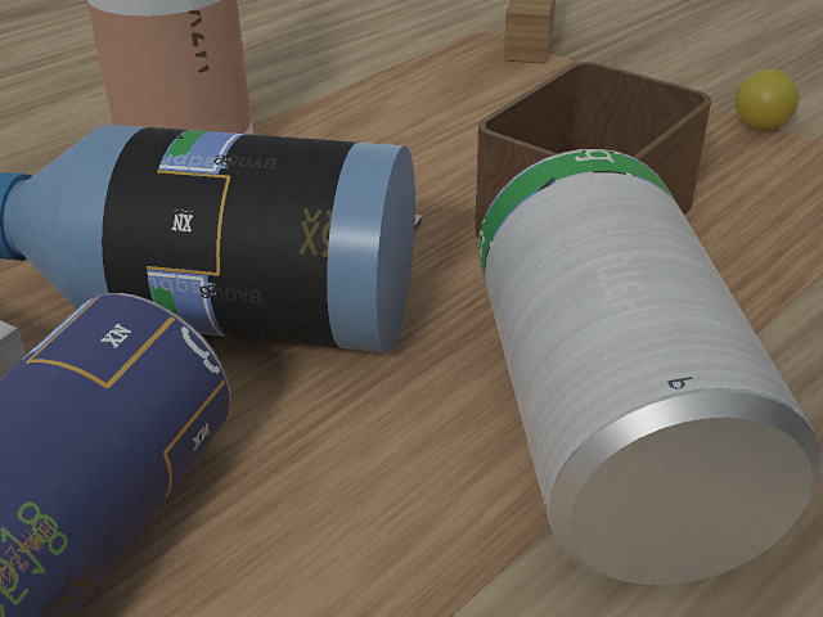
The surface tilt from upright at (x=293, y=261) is 23°.
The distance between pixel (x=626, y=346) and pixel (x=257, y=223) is 119 mm.
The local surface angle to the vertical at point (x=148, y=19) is 1°.
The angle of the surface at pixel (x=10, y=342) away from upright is 1°.
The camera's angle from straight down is 53°.
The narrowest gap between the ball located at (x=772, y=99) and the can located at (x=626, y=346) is 146 mm.
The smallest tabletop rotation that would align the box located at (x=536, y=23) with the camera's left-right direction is 79°.
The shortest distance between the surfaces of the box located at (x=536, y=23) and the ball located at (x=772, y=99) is 106 mm.
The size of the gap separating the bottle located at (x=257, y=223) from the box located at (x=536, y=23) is 205 mm.
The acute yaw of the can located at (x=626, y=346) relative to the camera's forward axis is 5°.
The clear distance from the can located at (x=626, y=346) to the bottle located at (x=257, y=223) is 25 mm.
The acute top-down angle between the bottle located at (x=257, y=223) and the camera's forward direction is 79°.
